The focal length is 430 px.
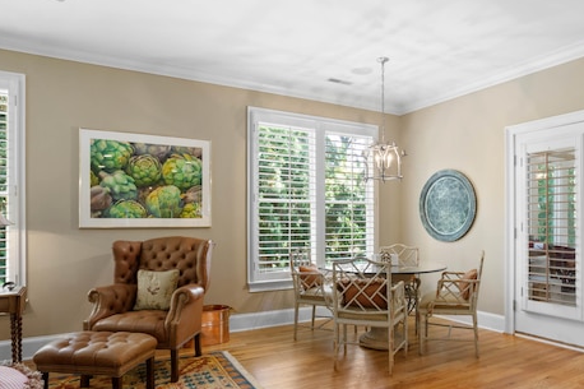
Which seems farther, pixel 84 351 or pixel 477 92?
pixel 477 92

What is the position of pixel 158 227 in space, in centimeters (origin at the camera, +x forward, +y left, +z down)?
(464, 141, 36)

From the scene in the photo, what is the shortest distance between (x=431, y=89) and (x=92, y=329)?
15.1ft

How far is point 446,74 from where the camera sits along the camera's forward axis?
495 centimetres

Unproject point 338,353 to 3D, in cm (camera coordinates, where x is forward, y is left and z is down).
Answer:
(394, -44, 150)

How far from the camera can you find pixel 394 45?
4.21m

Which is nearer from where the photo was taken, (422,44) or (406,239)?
(422,44)

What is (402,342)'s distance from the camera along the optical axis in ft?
13.0

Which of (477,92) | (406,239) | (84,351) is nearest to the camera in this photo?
(84,351)

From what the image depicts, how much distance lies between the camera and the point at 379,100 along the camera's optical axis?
599 cm

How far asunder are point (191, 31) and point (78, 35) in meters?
1.03

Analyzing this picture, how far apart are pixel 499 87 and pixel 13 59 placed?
4980 millimetres

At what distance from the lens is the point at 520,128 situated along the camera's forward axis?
15.1 ft

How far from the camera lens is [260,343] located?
172 inches

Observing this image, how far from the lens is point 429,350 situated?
401cm

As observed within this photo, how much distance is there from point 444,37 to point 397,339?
2921mm

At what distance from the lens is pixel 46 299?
13.6 ft

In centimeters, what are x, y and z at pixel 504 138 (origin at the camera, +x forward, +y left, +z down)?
(479, -240, -63)

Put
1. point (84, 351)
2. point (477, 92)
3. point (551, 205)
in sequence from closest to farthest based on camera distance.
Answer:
point (84, 351) < point (551, 205) < point (477, 92)

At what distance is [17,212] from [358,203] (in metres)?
3.88

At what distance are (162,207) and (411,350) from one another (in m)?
2.93

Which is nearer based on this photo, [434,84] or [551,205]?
[551,205]

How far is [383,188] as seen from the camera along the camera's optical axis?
20.1ft
